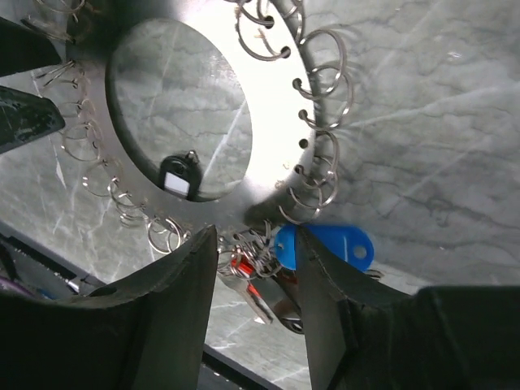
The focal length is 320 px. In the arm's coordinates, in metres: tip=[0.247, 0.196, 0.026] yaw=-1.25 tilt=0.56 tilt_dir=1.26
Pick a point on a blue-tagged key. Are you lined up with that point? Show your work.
Blue-tagged key: pixel (349, 243)
Going straight down, the gripper lands at: (265, 220)
Offset right in the image ~ 0.041 m
Offset up in the image ~ 0.004 m
Image right, in the arm's axes = (cos(yaw), sin(yaw)) = (cos(-1.25), sin(-1.25)) = (0.315, -0.949)
Image up, in the arm's axes = (-sin(yaw), cos(yaw)) = (0.949, 0.315)
Move = offset right * image right + offset up * image up = 0.041 * (0.315, -0.949) + 0.004 * (0.949, 0.315) = (0.017, -0.038) m
Target = tip + move = (0.247, 0.196) + (0.017, -0.038) = (0.264, 0.158) m
Length of the move = sqrt(0.017**2 + (-0.038)**2) = 0.042 m
Lined up (within 0.02 m)? 0.042 >= 0.02, so no
